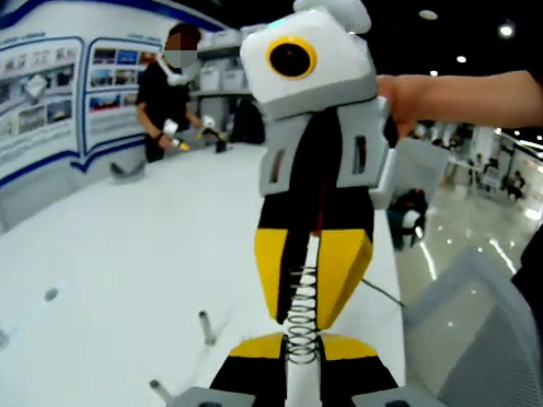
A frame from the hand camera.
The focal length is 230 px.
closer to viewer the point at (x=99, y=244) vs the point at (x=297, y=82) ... The point at (x=297, y=82).
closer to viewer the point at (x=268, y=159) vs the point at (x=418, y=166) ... The point at (x=268, y=159).
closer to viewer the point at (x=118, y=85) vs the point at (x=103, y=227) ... The point at (x=103, y=227).
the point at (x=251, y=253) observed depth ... 0.464 m.
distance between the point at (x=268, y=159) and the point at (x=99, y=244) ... 0.523 m.
